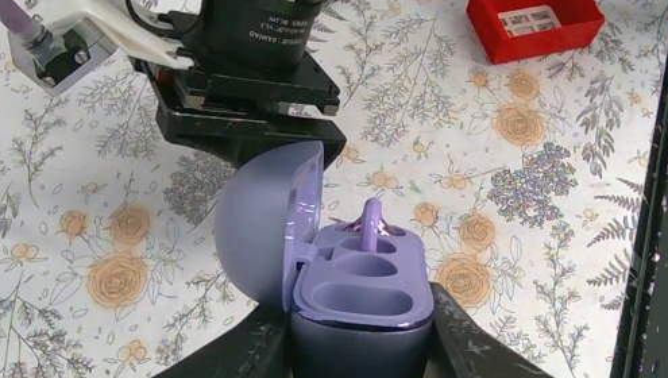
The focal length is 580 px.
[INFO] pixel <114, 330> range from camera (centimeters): 38
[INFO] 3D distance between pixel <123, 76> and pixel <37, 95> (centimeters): 7
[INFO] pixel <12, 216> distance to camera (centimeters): 42
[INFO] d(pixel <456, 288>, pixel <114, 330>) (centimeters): 23
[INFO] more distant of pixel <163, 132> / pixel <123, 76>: pixel <123, 76>
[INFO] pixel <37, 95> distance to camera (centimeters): 47
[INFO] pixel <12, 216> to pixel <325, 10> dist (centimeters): 30
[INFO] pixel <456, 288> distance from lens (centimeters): 40
